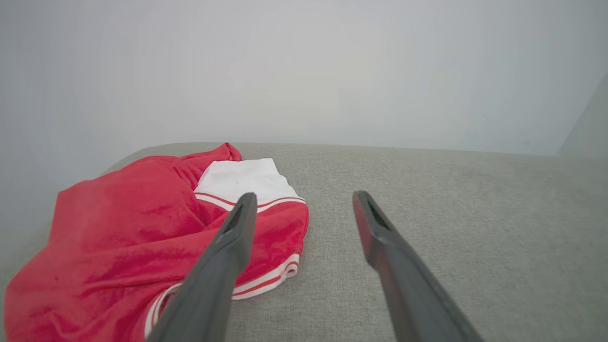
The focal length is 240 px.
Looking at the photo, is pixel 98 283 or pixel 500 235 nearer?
pixel 98 283

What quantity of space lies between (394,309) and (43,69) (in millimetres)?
777

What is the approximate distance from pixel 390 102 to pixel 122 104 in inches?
24.27

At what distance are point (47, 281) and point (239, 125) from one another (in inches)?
17.84

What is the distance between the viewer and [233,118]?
1.862ft

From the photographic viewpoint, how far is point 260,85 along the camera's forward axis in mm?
525

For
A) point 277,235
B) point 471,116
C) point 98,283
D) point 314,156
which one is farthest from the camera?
point 471,116

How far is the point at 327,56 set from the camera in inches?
19.42

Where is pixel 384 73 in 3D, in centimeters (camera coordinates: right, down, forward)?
(17.4, -21.2, 51.4)

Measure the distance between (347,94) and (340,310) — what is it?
45.2 cm

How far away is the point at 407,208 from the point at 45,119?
0.815m

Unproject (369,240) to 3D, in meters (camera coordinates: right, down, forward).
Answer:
(0.023, 0.024, 0.084)

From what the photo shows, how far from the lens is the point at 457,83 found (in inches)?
20.67

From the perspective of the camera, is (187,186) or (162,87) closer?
(187,186)

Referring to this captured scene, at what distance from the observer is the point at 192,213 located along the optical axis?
9.03 inches

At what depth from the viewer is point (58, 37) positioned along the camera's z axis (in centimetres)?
46.1

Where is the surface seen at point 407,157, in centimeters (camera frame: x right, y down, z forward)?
(17.2, -2.3, 39.9)

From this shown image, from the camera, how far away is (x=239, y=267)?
0.272 ft

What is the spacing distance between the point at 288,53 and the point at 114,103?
41.5 centimetres

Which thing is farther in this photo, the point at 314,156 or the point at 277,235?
the point at 314,156

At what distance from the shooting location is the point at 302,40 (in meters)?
0.476

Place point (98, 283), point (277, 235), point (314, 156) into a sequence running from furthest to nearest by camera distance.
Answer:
point (314, 156), point (277, 235), point (98, 283)

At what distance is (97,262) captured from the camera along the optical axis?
0.543ft
